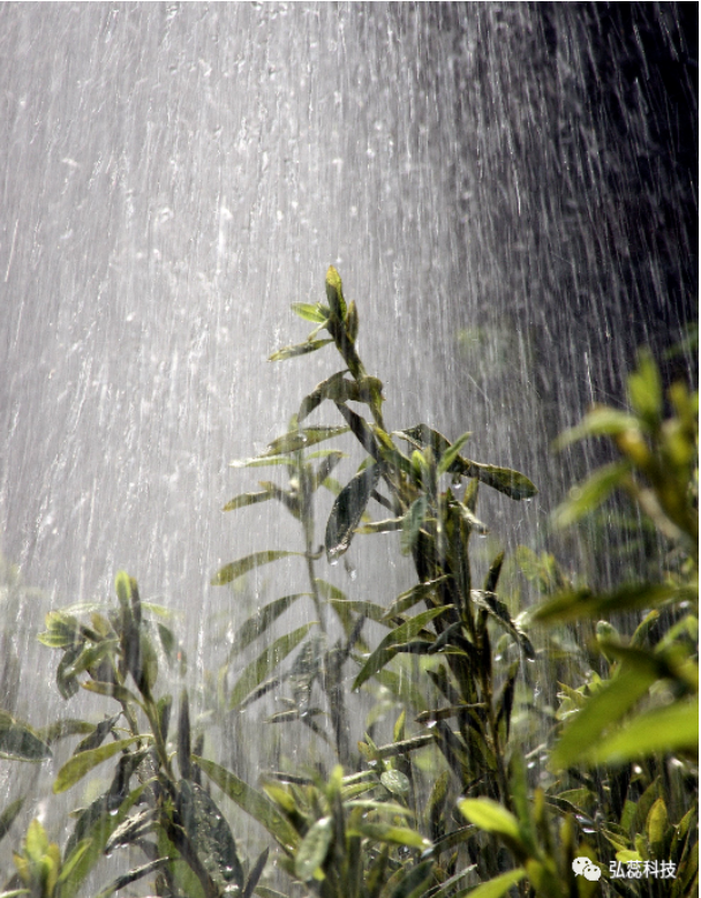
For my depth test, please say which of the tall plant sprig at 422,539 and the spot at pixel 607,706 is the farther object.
I think the tall plant sprig at 422,539.
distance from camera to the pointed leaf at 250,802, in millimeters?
Its depth is about 531 mm.
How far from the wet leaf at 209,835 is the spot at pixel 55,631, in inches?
Roughly 6.0 in in a straight line.
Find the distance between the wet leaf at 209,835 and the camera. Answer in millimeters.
The depth is 523 mm.
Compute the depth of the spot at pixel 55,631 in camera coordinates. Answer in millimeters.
Roughly 592 mm from the viewpoint.
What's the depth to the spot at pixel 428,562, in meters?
Maybe 0.573 m.
